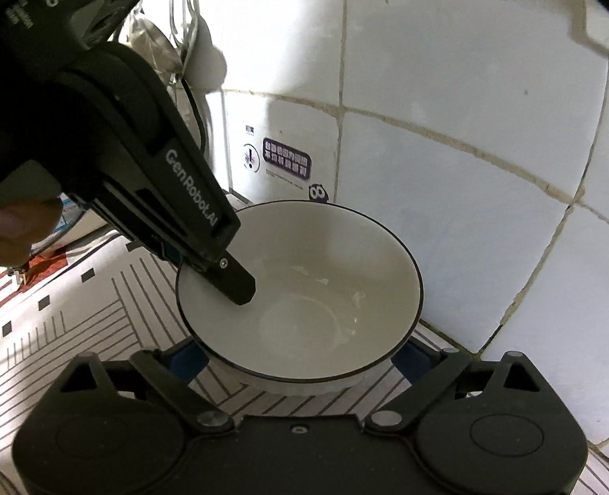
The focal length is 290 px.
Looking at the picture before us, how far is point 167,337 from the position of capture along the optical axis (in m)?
0.193

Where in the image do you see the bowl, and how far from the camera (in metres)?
(303, 294), 0.169 metres

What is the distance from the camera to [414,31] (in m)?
0.127

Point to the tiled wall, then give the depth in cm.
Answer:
(461, 133), 14.1 cm

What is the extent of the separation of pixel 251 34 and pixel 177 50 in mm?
94

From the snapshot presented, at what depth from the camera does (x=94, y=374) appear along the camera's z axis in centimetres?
6.1

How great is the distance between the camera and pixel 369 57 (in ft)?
0.516

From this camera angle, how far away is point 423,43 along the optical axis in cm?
12.7

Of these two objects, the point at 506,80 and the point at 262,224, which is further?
the point at 262,224

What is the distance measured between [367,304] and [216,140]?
28.5 centimetres

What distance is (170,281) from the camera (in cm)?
23.6

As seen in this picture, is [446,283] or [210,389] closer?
[210,389]

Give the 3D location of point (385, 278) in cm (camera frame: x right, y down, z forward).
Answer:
(4.1, 1.5, 14.7)

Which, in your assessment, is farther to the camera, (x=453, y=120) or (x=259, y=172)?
(x=259, y=172)

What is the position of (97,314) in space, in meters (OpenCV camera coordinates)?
(-0.178, 0.055, 0.204)

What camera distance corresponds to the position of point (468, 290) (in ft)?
0.596

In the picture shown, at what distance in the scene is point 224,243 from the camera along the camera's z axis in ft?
0.428

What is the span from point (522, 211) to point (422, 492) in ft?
0.510
